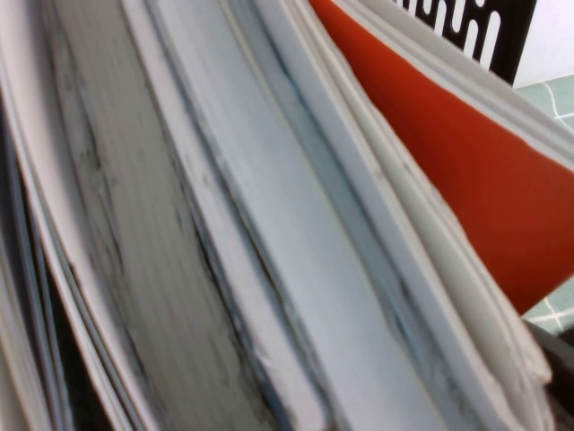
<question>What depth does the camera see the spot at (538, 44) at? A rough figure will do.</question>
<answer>53 centimeters.</answer>
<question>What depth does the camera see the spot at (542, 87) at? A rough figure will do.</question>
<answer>56 centimeters.</answer>
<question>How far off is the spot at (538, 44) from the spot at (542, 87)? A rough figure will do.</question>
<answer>5 centimeters.</answer>
